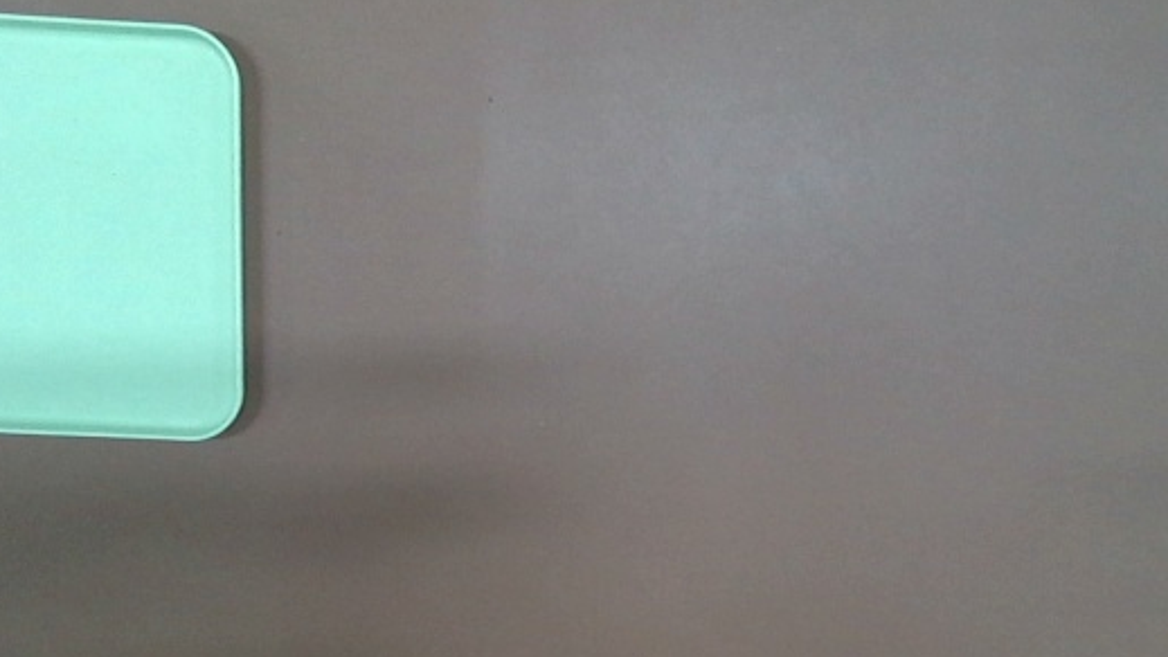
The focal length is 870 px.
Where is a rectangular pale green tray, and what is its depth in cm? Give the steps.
Location: (59, 156)
Edges: (59, 19), (59, 433)
Apparent span = 433 - 19 = 414 px
Real span ~ 26.6 cm
Depth = focal length * real span / apparent span = 870 * 26.6 / 414 = 55.9 cm
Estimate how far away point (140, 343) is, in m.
0.57
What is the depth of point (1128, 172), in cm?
57.9
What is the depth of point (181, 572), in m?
0.60
